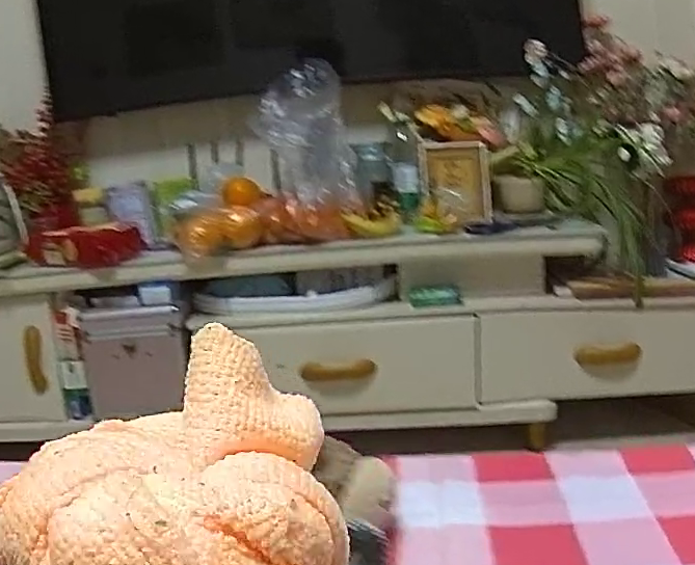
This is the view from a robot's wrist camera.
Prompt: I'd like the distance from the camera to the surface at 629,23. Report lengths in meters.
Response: about 1.48 meters

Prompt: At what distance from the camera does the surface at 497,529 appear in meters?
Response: about 0.39 meters

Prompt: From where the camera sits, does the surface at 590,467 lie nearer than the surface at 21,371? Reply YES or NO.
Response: YES

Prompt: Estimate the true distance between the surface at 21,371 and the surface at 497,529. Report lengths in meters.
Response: about 1.23 meters

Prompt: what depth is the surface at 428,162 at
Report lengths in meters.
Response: about 1.44 meters

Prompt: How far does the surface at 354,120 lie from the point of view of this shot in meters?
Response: about 1.54 meters

